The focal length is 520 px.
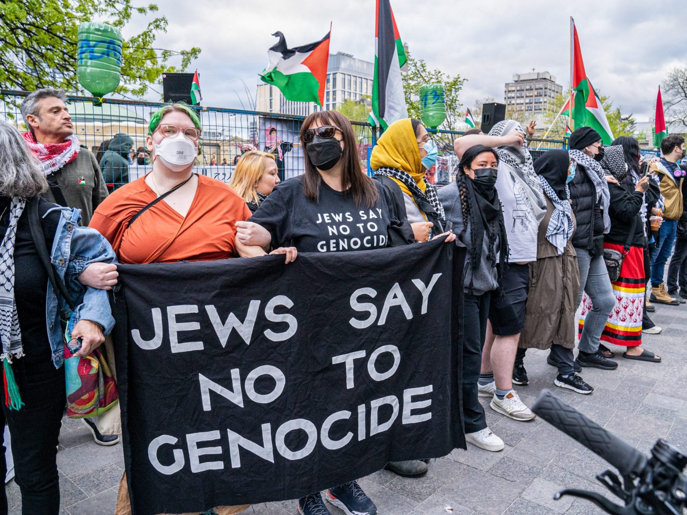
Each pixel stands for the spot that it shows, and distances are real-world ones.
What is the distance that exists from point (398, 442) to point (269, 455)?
0.69 meters

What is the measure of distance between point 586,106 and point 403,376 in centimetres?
571

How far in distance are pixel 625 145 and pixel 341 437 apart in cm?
426

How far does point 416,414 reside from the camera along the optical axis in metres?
2.69

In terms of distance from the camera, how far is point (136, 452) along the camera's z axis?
7.23 ft

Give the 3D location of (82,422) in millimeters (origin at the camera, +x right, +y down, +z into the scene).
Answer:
(-1895, 1196, 3858)

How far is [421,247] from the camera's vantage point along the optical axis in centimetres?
267

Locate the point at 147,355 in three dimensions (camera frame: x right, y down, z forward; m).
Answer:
(-0.81, 0.41, 2.19)

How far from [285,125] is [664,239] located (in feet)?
17.7

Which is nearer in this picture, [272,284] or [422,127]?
[272,284]

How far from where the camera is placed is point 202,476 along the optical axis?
2.28m

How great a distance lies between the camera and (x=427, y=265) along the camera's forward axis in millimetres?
2691

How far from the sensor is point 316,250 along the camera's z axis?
2501 millimetres

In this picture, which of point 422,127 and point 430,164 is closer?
point 422,127

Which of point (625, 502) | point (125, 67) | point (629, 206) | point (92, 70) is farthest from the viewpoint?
point (125, 67)

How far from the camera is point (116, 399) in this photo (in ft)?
7.23

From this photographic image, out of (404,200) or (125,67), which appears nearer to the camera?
(404,200)

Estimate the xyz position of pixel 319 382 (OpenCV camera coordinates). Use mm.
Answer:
(-110, 582, 2434)

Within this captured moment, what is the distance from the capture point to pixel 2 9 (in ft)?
29.6

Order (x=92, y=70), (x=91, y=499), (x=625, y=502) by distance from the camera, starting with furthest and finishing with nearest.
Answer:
(x=92, y=70)
(x=91, y=499)
(x=625, y=502)

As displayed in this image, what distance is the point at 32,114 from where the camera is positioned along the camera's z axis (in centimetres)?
364

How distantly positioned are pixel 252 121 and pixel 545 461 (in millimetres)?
4877

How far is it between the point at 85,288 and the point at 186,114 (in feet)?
2.99
